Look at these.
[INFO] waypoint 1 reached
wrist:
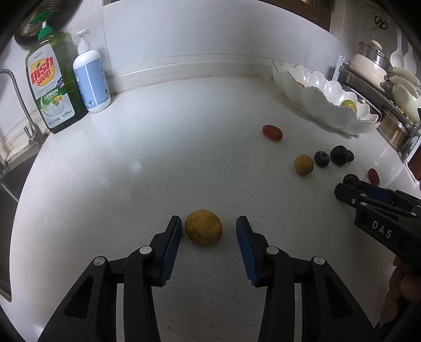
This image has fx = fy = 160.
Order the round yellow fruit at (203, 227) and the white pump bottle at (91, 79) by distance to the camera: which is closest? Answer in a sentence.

Comparing the round yellow fruit at (203, 227) and the white pump bottle at (91, 79), the smaller distance from the camera belongs to the round yellow fruit.

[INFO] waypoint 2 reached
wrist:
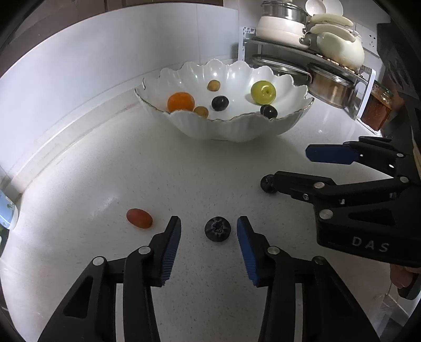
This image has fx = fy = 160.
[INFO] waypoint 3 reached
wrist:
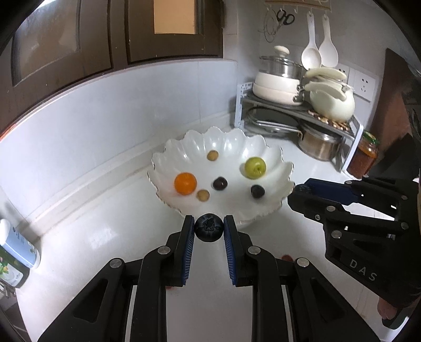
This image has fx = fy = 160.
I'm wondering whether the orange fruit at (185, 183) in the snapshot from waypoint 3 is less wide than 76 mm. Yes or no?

Yes

